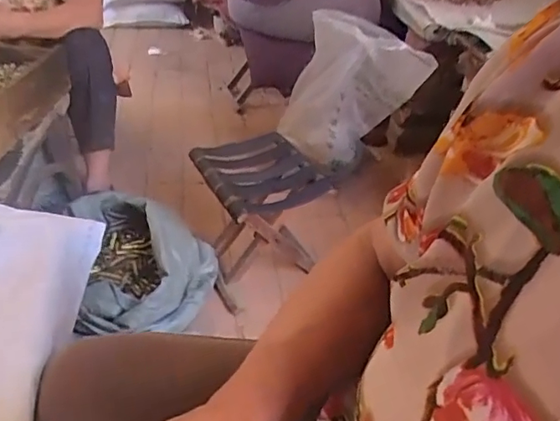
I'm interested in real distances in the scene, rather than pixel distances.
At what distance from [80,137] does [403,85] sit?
33.73 inches

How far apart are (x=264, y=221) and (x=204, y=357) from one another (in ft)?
2.571

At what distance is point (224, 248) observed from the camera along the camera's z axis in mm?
1369

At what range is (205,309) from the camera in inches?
47.80

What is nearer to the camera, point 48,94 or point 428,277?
point 428,277

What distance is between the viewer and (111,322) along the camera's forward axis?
1.104 metres

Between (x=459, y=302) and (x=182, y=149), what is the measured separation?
157.8cm

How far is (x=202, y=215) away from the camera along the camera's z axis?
5.167 feet

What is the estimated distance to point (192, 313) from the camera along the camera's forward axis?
1.202m

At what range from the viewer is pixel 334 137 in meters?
1.531

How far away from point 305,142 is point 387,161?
411 millimetres

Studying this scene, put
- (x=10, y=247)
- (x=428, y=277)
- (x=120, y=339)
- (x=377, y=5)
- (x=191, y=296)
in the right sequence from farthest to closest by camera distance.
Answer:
1. (x=377, y=5)
2. (x=191, y=296)
3. (x=10, y=247)
4. (x=120, y=339)
5. (x=428, y=277)

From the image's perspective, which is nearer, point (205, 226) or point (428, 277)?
point (428, 277)

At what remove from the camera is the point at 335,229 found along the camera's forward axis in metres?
1.447

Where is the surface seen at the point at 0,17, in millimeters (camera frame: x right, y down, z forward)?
(-618, -427, 1184)

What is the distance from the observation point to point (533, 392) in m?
0.197

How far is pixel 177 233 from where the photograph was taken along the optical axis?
124.1 cm

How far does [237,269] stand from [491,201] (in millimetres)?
1090

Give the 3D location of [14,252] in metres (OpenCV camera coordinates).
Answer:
(-0.273, 0.043, 0.550)

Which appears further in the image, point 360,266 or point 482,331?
point 360,266

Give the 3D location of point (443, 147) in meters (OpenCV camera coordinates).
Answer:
(0.092, -0.036, 0.302)

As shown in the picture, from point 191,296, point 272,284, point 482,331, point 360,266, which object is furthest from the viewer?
point 272,284

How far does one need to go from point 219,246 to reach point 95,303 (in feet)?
1.147
